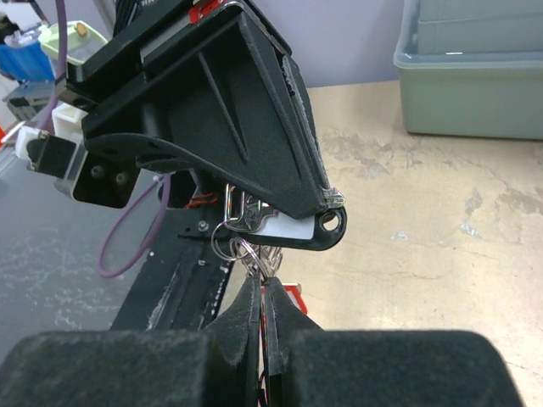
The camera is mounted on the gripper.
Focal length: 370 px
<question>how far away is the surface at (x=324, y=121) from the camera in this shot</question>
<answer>58.6cm.</answer>
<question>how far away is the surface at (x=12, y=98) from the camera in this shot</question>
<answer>112.1cm.</answer>
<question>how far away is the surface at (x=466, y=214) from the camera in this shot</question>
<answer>40.2cm.</answer>
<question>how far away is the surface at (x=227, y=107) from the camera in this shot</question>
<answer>14.5cm.</answer>
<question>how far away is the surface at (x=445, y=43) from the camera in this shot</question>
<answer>41.4cm.</answer>
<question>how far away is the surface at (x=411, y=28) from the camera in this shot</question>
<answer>42.5cm.</answer>
